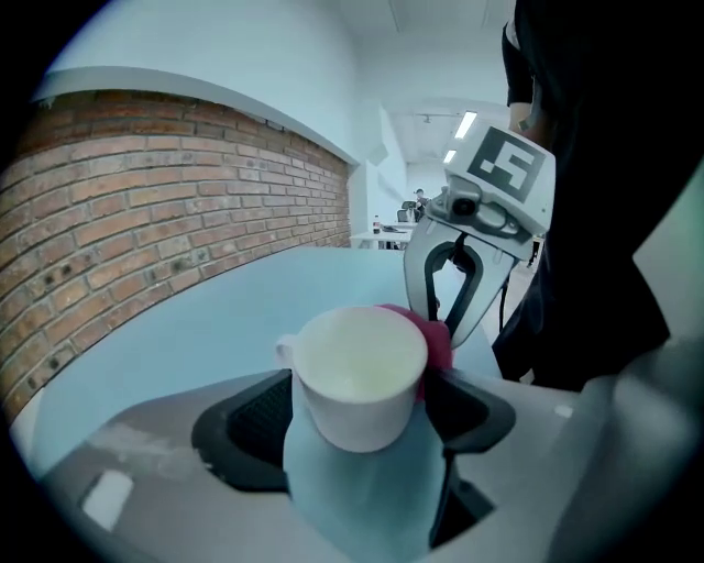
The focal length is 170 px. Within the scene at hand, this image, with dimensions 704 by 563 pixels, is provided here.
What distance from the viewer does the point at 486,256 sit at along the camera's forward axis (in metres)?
0.115

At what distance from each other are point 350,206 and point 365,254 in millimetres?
1064

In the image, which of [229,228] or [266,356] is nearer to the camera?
[266,356]

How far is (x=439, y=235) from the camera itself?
0.131 meters

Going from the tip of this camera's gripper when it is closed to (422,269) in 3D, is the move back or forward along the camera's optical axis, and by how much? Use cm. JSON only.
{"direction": "forward", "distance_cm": 2.3}

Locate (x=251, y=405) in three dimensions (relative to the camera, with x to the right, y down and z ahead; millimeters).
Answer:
(-49, 57, 62)

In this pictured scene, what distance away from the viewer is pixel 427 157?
3.912 m

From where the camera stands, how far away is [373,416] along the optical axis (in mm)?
85

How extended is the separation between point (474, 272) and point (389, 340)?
0.295ft

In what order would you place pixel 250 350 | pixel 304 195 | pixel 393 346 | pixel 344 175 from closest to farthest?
1. pixel 393 346
2. pixel 250 350
3. pixel 304 195
4. pixel 344 175

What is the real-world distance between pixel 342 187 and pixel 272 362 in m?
1.514

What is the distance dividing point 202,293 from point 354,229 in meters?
1.421

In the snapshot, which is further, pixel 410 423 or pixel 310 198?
pixel 310 198

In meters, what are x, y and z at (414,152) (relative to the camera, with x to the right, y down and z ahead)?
(1.677, -3.780, 3.792)

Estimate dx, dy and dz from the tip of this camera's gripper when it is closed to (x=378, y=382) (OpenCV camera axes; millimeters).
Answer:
(6, 0, -25)

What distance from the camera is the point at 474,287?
0.117 metres

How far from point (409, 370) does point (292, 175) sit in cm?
104.1

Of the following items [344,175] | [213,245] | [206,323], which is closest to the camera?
[206,323]

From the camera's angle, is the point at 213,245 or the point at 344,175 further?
the point at 344,175

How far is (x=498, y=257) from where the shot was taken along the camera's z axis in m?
0.111

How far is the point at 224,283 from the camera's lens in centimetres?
45.5

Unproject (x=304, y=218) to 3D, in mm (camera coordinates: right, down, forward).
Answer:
(-311, -421, 964)

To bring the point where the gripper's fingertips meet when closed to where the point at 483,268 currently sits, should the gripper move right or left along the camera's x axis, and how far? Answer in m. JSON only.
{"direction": "right", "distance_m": 0.097}

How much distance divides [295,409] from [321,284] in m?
0.306

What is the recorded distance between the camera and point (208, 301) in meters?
0.344

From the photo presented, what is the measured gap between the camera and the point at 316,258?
64.6cm

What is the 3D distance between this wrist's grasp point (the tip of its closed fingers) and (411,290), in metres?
0.069
